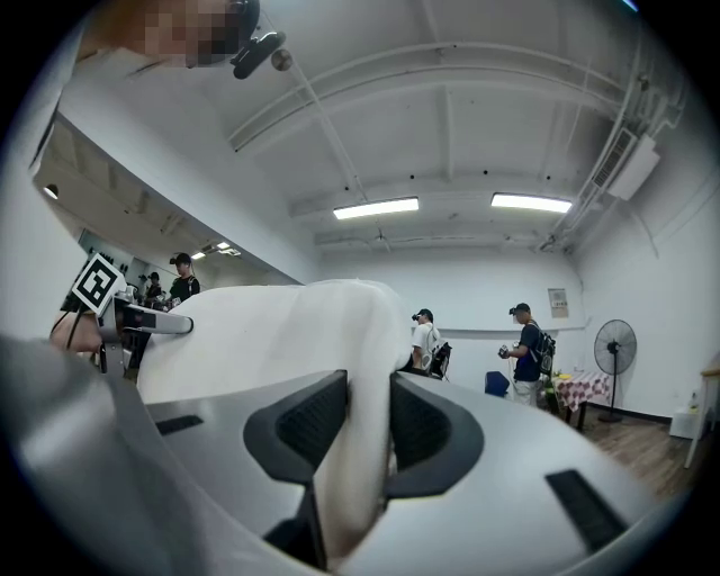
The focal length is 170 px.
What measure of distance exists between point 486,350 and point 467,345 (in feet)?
1.138

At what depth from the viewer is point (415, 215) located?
9.069 feet

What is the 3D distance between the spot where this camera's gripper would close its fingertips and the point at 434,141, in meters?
2.595

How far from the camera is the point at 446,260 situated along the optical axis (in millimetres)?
3032

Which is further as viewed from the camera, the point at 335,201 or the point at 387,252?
the point at 387,252

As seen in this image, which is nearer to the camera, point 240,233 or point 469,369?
point 240,233

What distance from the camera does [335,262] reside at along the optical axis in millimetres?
3889

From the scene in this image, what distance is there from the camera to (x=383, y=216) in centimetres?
292.6

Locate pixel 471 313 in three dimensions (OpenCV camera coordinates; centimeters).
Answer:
(185.1, 42.1, 261.6)

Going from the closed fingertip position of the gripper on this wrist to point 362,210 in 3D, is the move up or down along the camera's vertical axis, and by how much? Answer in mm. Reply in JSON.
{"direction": "up", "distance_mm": 1120}

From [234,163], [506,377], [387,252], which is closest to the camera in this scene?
[234,163]

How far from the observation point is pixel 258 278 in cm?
472.8

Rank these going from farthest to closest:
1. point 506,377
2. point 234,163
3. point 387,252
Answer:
1. point 387,252
2. point 506,377
3. point 234,163

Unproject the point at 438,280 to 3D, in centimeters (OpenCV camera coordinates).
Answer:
(136.8, -14.9, 298.1)

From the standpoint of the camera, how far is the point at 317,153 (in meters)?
1.979

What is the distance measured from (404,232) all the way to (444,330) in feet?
6.256

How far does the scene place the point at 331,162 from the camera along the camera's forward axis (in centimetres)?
211.4

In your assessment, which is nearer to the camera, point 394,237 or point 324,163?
point 324,163

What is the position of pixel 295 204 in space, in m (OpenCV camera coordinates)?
(-1.337, -1.653, 2.990)

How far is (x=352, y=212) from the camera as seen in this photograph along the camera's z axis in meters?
2.255

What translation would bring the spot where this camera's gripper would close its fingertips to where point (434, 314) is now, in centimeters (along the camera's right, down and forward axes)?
(125.0, 39.7, 272.8)

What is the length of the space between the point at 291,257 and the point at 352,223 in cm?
136.2

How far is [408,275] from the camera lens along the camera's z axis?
3.209m

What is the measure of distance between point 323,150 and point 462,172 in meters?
1.973

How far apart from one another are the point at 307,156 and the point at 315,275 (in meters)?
2.396

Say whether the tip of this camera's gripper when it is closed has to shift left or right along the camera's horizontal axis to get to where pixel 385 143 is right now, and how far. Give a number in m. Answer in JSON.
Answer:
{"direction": "right", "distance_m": 0.282}

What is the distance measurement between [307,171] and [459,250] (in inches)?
118.83
